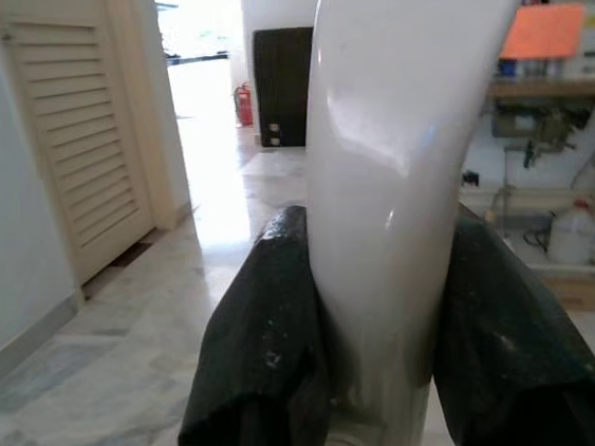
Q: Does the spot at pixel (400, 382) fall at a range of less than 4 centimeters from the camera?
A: No.
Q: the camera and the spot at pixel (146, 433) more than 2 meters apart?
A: No.
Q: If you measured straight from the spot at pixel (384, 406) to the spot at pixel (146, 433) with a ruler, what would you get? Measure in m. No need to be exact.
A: About 1.06 meters.
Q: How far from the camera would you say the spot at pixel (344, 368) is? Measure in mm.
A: About 65 millimeters.
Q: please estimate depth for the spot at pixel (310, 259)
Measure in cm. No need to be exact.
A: About 6 centimeters.
